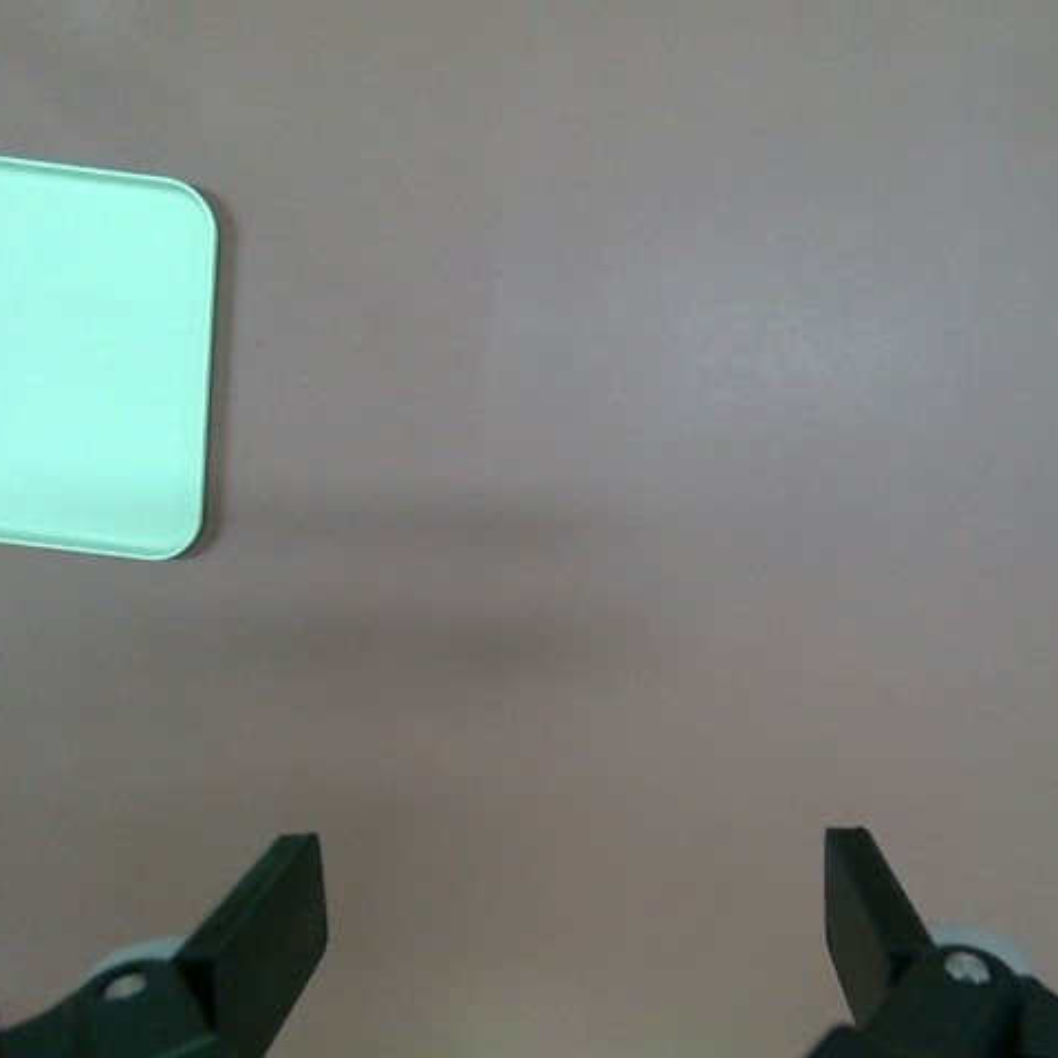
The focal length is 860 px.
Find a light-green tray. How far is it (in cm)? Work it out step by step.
Location: (65, 276)
Edge pixels: (51, 545), (70, 168)
Size in pixels = sqrt((70 - 51)^2 + (545 - 168)^2) = 377 px
Real size ≈ 26.5 cm
Distance = focal length * real size / size in pixels = 860 * 26.5 / 377 = 60.5 cm
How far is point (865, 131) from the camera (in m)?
0.581
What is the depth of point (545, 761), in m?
0.642
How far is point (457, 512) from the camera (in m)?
0.617
